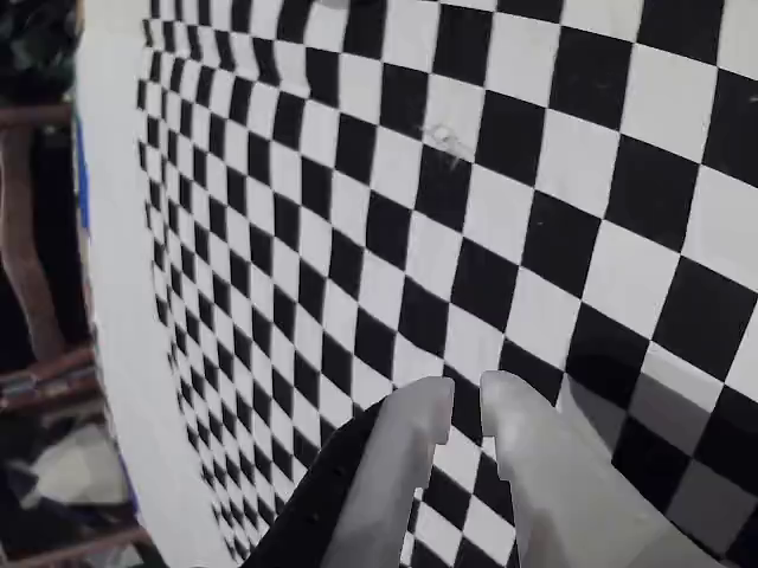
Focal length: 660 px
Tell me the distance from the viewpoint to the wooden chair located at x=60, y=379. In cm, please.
around 73.4 cm

